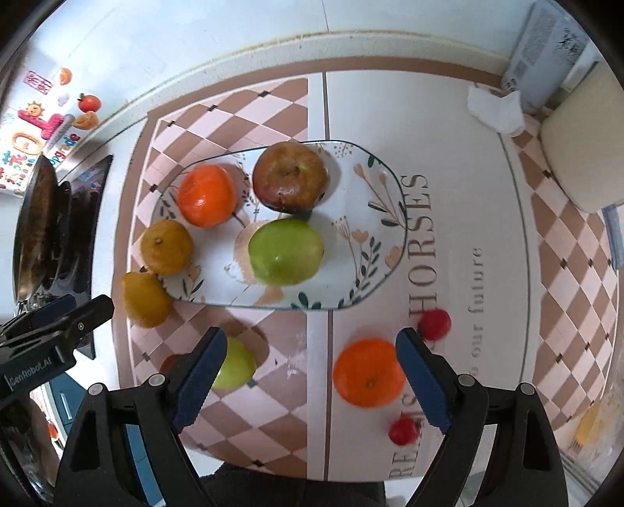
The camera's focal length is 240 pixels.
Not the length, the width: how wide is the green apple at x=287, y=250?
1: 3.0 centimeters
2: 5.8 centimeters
2: 5.8 centimeters
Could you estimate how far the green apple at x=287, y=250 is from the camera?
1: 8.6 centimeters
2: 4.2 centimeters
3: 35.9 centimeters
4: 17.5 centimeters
4: 17.5 centimeters
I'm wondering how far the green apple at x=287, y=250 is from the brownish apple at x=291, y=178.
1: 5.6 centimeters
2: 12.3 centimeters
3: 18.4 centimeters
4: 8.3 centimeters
1: 5.6 centimeters
